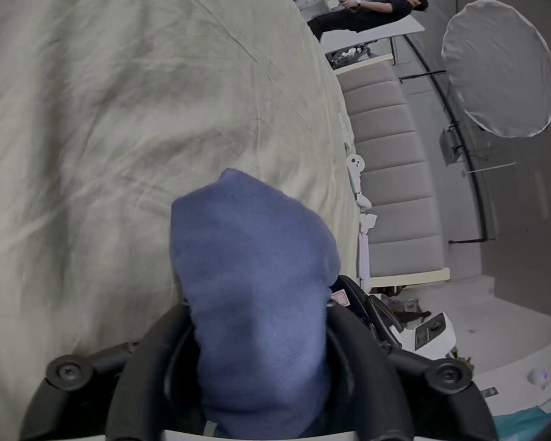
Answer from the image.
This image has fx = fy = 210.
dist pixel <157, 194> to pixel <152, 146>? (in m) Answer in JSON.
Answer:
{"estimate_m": 0.021}
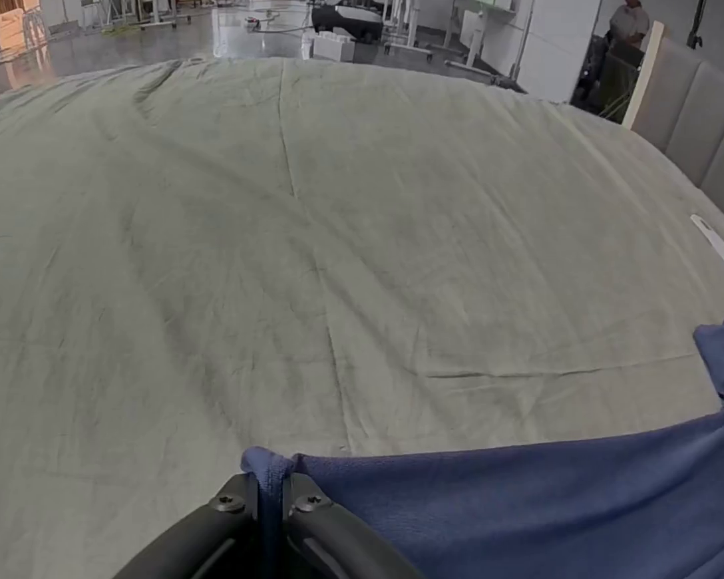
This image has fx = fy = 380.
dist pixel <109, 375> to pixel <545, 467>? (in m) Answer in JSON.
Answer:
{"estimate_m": 0.244}
